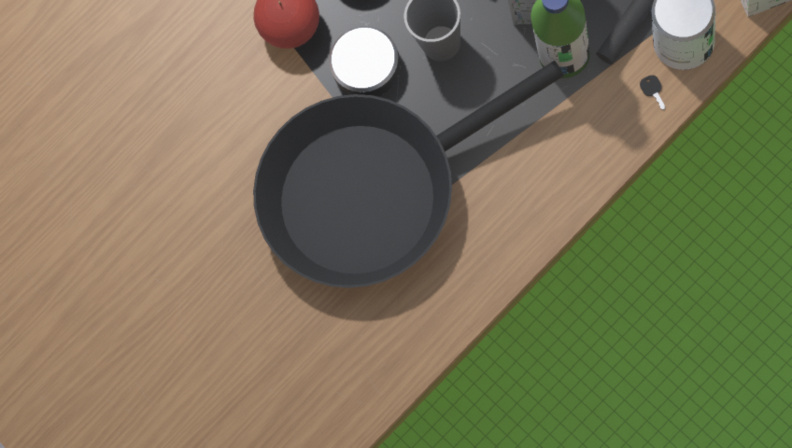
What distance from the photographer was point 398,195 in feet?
8.626

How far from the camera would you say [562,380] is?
10.890 feet

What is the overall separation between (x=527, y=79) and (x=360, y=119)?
21.6cm

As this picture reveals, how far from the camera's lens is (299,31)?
2.644 meters

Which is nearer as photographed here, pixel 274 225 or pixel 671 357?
pixel 274 225

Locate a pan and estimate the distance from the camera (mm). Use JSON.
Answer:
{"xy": [364, 184], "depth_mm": 2639}

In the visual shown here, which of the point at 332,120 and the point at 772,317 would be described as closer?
the point at 332,120

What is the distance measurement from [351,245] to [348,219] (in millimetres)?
32

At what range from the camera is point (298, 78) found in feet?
8.825

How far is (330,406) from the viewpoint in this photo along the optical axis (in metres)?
2.577

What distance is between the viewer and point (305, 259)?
8.582 feet

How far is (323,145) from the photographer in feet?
8.722

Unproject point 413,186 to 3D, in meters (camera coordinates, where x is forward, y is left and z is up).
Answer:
(2.630, -0.021, 0.046)

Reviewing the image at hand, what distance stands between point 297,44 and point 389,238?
267 mm

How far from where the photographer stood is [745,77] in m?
3.405

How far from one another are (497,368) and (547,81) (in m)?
0.857

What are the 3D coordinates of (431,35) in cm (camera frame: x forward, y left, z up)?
(267.7, -4.4, 23.3)
